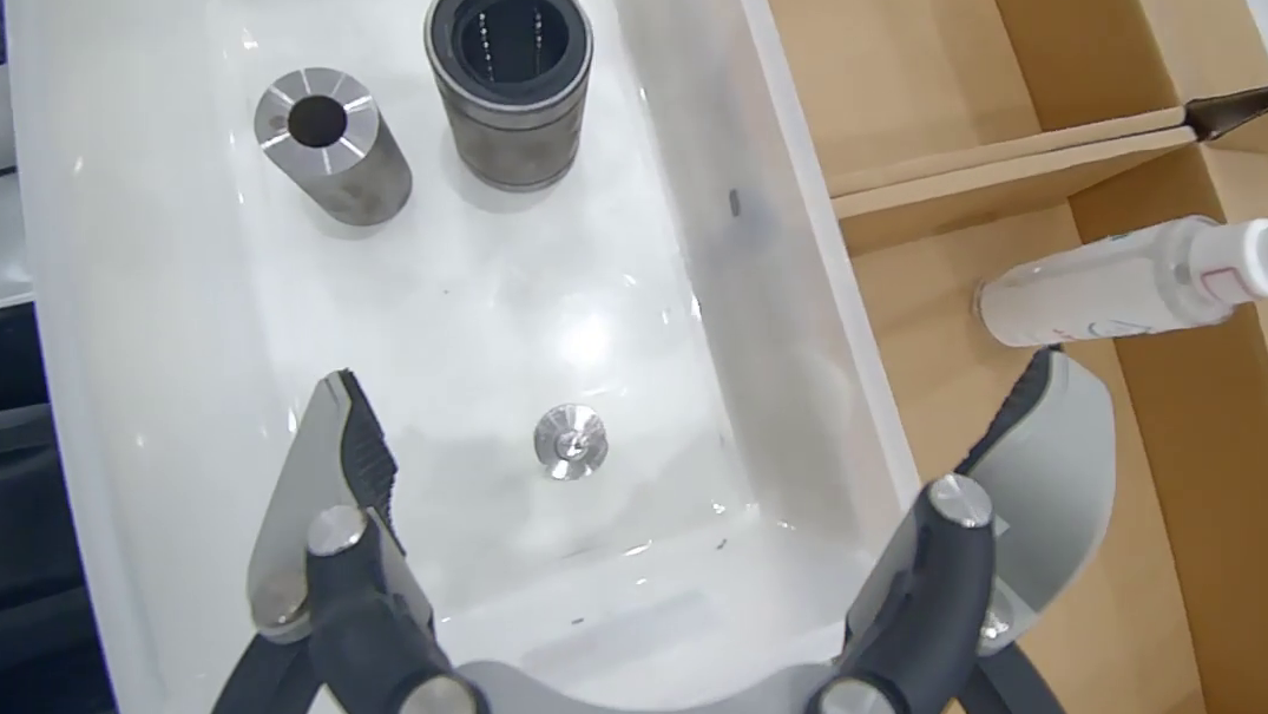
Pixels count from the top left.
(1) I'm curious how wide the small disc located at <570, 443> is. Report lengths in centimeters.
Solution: roughly 3.0 centimeters
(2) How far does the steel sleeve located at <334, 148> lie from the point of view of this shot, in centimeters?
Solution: roughly 18.1 centimeters
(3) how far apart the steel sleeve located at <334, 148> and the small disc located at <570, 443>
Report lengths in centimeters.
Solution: roughly 13.6 centimeters
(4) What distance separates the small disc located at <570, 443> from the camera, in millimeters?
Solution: roughly 235 millimeters
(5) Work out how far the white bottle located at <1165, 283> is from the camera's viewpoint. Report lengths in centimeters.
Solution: roughly 18.8 centimeters
